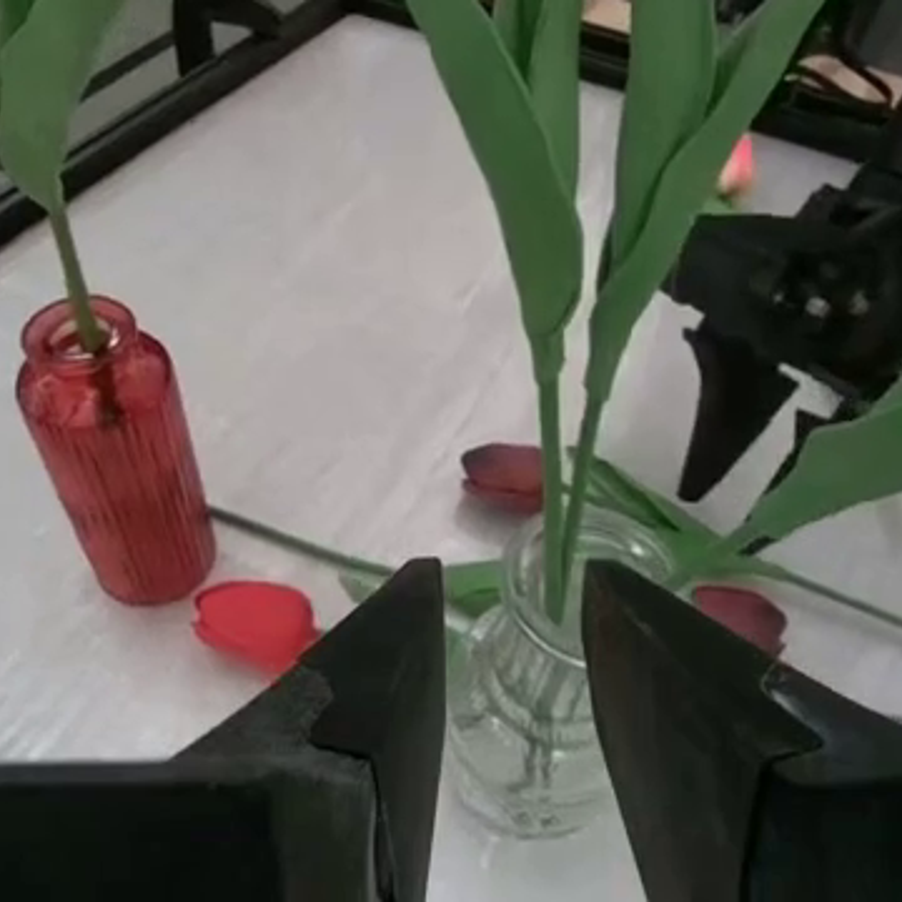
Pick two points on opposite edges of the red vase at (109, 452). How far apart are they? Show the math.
Actual span ≈ 4.8 cm
Edges: (50, 473), (185, 427)
Apparent span = √((185 − 50)² + (473 − 427)²) = 143 px
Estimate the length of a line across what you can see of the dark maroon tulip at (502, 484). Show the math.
Actual span ≈ 3.1 cm
Edges: (502, 444), (502, 507)
Apparent span = 507 − 444 = 63 px
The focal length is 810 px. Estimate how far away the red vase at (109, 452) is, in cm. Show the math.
Distance = focal length × actual span / apparent span = 810 × 4.8 / 143 = 27.2 cm
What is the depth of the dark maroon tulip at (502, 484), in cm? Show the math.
Distance = focal length × actual span / apparent span = 810 × 3.1 / 63 = 39.9 cm
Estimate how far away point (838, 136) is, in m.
0.625
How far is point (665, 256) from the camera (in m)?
0.172
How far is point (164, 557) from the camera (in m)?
0.325
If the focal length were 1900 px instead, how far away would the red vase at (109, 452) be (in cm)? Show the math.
Distance = focal length × actual span / apparent span = 1900 × 4.8 / 143 = 63.8 cm
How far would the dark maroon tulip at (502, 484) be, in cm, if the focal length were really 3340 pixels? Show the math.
Distance = focal length × actual span / apparent span = 3340 × 3.1 / 63 = 164.3 cm
